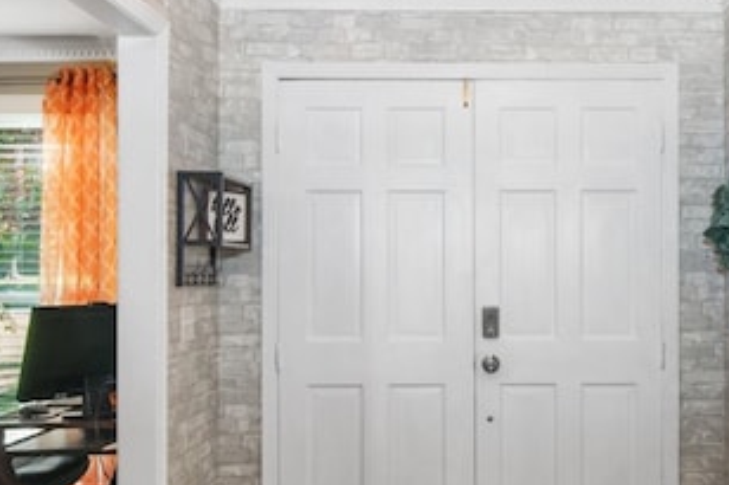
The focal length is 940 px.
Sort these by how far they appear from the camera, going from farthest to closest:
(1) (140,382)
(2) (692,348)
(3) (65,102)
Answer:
(3) (65,102) > (2) (692,348) > (1) (140,382)

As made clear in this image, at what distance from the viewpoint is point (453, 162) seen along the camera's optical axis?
13.1 ft

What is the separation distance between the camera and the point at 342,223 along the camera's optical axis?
4036mm

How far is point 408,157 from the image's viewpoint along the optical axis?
13.2ft

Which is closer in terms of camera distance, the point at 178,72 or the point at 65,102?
the point at 178,72

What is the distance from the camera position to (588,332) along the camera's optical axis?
3.87 m

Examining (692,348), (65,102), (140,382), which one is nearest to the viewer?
(140,382)

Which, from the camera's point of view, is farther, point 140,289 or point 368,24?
point 368,24

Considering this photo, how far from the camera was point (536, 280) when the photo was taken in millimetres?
3921

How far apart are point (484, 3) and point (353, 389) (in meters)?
1.71

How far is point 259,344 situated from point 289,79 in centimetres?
111

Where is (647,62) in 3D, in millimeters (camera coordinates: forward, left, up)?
(3923, -1195, 763)

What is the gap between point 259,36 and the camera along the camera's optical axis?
413cm

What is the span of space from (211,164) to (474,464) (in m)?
1.64

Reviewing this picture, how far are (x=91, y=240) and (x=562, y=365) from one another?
8.46 ft

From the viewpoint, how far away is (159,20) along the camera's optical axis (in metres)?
3.36

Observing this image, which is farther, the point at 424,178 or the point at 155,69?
the point at 424,178

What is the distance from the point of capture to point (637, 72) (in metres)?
3.91

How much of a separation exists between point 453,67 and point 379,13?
0.38 metres

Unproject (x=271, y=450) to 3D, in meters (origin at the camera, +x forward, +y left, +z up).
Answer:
(3.96, 0.38, -0.87)

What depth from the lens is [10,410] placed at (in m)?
5.30

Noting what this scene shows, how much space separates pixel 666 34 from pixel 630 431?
1.69 m

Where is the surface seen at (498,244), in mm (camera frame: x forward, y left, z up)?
(3948, -567, -9)
